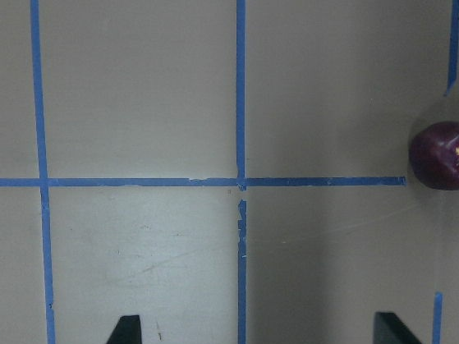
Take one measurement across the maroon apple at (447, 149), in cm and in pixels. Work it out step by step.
Real size ~ 7.1 cm
Edges: (447, 121), (447, 190)
Size in pixels = 190 - 121 = 69 px
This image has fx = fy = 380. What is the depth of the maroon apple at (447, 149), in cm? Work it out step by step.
Distance = focal length * real size / size in pixels = 380 * 7.1 / 69 = 39.1 cm
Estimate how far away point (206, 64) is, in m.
0.44
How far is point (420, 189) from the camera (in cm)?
45.0
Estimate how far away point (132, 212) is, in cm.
45.9
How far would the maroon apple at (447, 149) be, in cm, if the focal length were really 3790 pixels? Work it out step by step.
Distance = focal length * real size / size in pixels = 3790 * 7.1 / 69 = 390.0 cm
